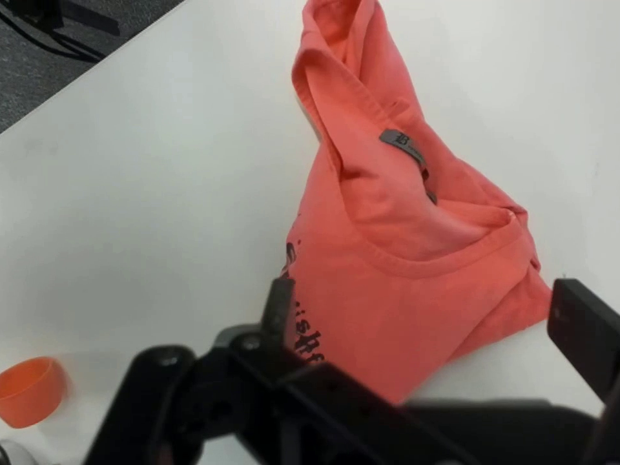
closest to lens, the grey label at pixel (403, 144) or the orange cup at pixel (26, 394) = the grey label
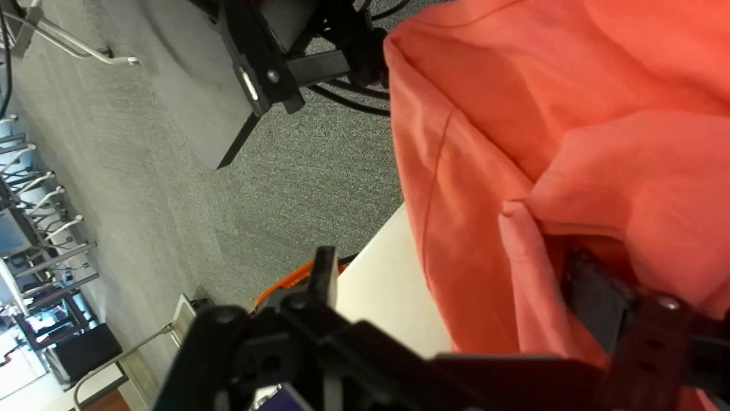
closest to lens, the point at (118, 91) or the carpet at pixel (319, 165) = the carpet at pixel (319, 165)
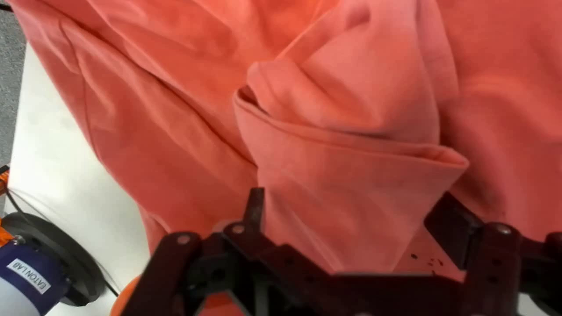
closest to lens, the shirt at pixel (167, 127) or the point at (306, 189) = the point at (306, 189)
